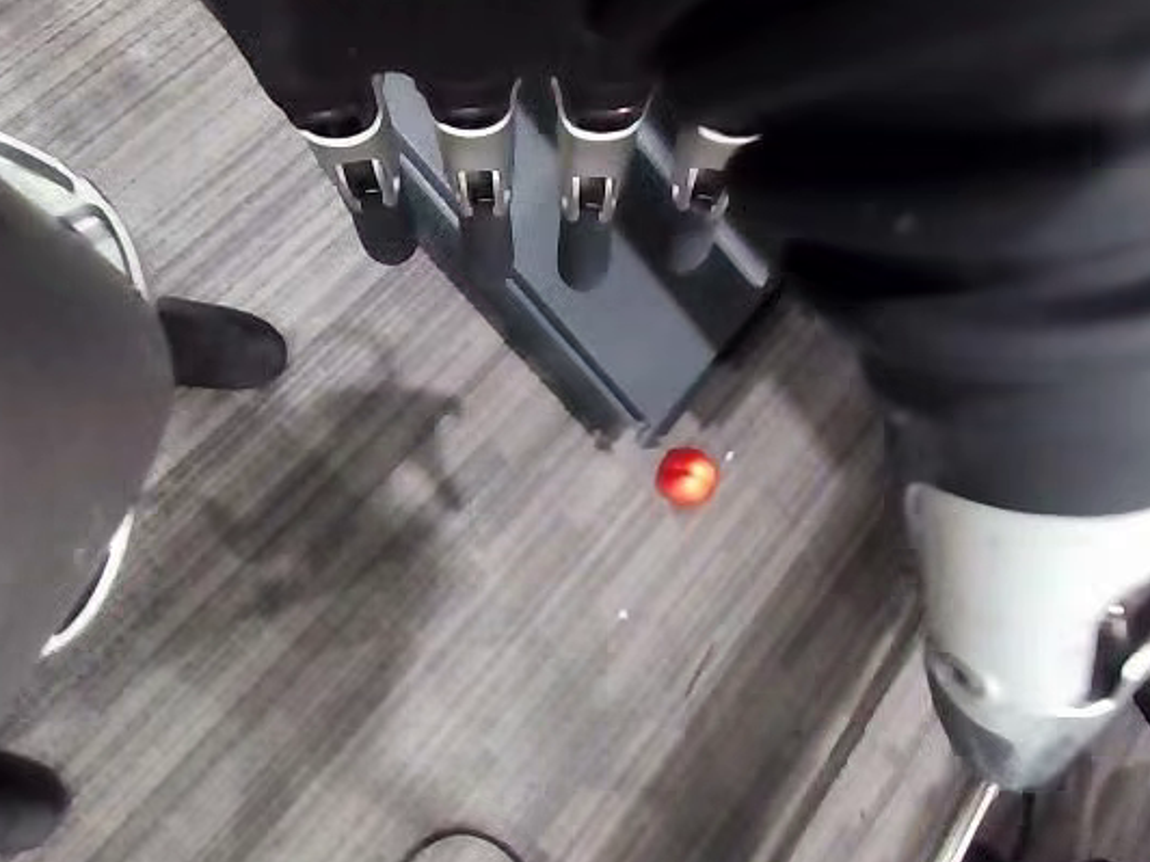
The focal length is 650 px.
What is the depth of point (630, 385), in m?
0.502
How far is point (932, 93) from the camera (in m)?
0.053
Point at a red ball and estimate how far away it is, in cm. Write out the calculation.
Pixel: (686, 478)
Opposite edges: (656, 477), (720, 477)
Size in the image = 720 - 656 = 64 px
Actual size ~ 6.1 cm
Depth = focal length * actual size / size in the image = 650 * 6.1 / 64 = 62.0 cm
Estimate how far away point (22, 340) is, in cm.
13.5
